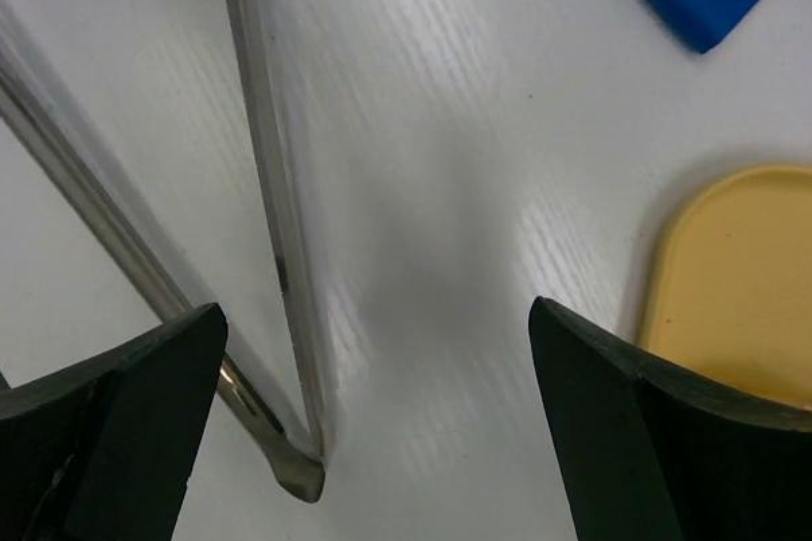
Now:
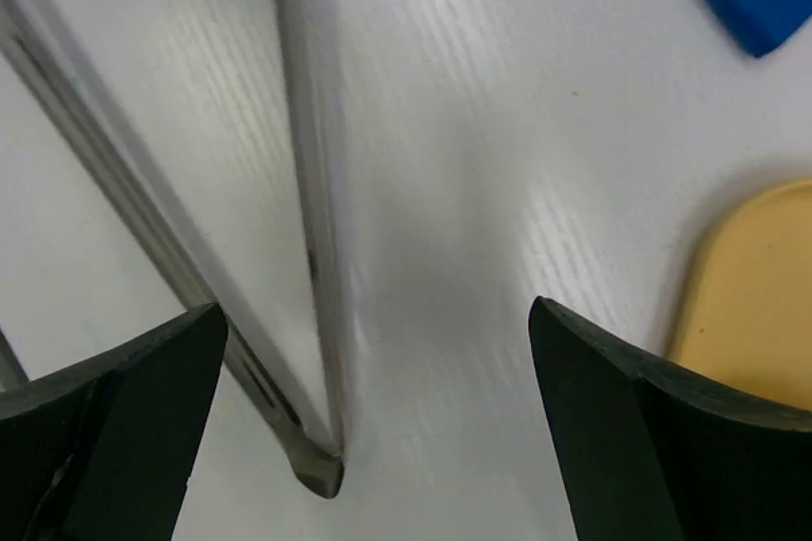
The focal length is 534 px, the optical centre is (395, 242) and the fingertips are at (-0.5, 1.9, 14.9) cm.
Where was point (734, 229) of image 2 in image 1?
[692, 219]
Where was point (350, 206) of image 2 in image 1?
[319, 216]
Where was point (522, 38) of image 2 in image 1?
[476, 46]
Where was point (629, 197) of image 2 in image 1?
[590, 193]
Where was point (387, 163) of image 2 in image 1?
[355, 173]
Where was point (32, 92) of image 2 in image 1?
[6, 121]
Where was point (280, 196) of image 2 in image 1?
[251, 209]
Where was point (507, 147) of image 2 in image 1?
[471, 151]
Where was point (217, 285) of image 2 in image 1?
[194, 298]
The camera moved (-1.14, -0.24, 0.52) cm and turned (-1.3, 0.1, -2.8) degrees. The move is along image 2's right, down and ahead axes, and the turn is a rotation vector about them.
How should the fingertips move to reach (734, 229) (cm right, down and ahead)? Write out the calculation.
In image 1: (692, 219)
Lens distortion: small
With the camera's turn undone = (692, 219) rotated by (1.3, -0.1, 2.8) degrees = (692, 221)
Shift in x = 692 − 734 = -42 px
Pixels from centre = 692 − 395 = 297 px
Depth = (focal length × move right − pixels from centre × move ahead) / shift = (534 × (-1.14) − 297 × 0.52) / (-42) = (-608.76 − 154.44) / (-42) = -763.2 / (-42) = 18.2 cm
Right of the camera ≈ 11.7 cm
Down from the camera ≈ -0.4 cm
From the fingertips = (right, down, depth) − fingertips = (11.7, -0.4, 18.2) − (-0.5, 1.9, 14.9) = (12.2, -2.3, 3.3) cm
Would the fingertips close on that exact spot? no
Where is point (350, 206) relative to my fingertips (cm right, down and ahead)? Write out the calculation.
In image 1: (319, 216)
Lens distortion: small
With the camera's turn undone = (319, 216) rotated by (1.3, -0.1, 2.8) degrees = (320, 200)
Shift in x = 320 − 350 = -30 px
Pixels from centre = 320 − 395 = -75 px
Depth = (focal length × move right − pixels from centre × move ahead) / shift = (534 × (-1.14) − (-75) × 0.52) / (-30) = (-608.76 − (-39)) / (-30) = -569.76 / (-30) = 19.0 cm
Right of the camera = (x − centre x) × depth / focal length = (350 − 395) × 19.0 / 534 = -1.6 cm
Down from the camera = (y − centre y) × depth / focal length = (206 − 242) × 19.0 / 534 = -1.3 cm
From the fingertips = (right, down, depth) − fingertips = (-1.6, -1.3, 19.0) − (-0.5, 1.9, 14.9) = (-1.1, -3.2, 4.1) cm
Would the fingertips close on that exact spot? no
